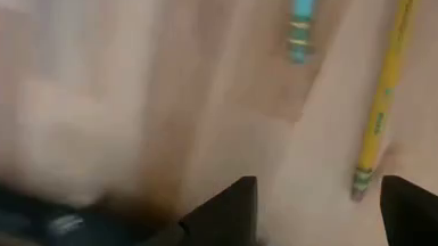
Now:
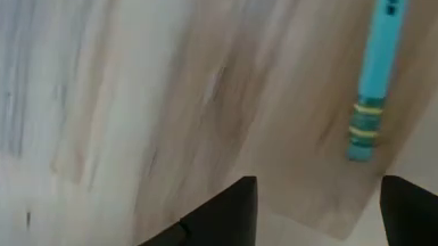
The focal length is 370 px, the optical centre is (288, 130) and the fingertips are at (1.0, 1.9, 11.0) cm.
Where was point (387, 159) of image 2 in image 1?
[321, 54]
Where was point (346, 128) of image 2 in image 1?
[287, 38]
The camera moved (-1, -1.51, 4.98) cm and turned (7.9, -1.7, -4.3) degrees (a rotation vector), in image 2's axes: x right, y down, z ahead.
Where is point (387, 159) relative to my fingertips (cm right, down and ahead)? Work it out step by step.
Match in image 1: (321, 54)
Lens distortion: small
With the camera's turn undone = (321, 54) rotated by (-7.9, 1.7, 4.3) degrees = (335, 109)
Shift in x = 335 - 387 = -52 px
Pixels from centre = 335 - 288 = 47 px
Depth = (focal length · move right - pixels from centre · move ahead) / shift = (370 · (-1) - 47 · 4.98) / (-52) = (-370 - 234.06) / (-52) = -604.06 / (-52) = 11.6 cm
Right of the camera = (x - centre x) · depth / focal length = (387 - 288) · 11.6 / 370 = 3.1 cm
Down from the camera = (y - centre y) · depth / focal length = (159 - 130) · 11.6 / 370 = 0.9 cm
Offset = (right, down, depth) - fingertips = (3.1, 0.9, 11.6) - (1.0, 1.9, 11.0) = (2.1, -1.0, 0.6) cm
Between the fingers? maybe
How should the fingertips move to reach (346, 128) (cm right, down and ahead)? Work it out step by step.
Match in image 1: (287, 38)
Lens distortion: small
With the camera's turn undone = (287, 38) rotated by (-7.9, 1.7, 4.3) degrees = (303, 91)
Shift in x = 303 - 346 = -43 px
Pixels from centre = 303 - 288 = 15 px
Depth = (focal length · move right - pixels from centre · move ahead) / shift = (370 · (-1) - 15 · 4.98) / (-43) = (-370 - 74.7) / (-43) = -444.7 / (-43) = 10.3 cm
Right of the camera = (x - centre x) · depth / focal length = (346 - 288) · 10.3 / 370 = 1.6 cm
Down from the camera = (y - centre y) · depth / focal length = (128 - 130) · 10.3 / 370 = -0.1 cm
Offset = (right, down, depth) - fingertips = (1.6, -0.1, 10.3) - (1.0, 1.9, 11.0) = (0.6, -2.0, -0.7) cm
Between the fingers? no
